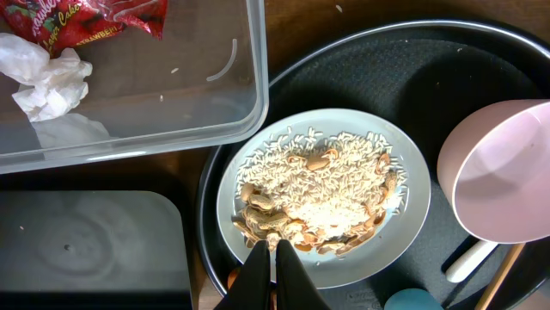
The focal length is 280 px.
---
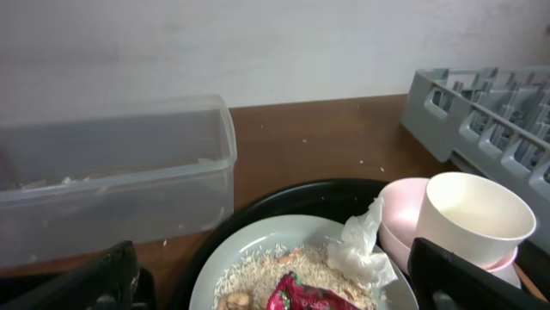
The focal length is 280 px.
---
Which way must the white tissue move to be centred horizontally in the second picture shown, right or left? left
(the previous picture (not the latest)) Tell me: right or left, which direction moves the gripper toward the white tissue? left
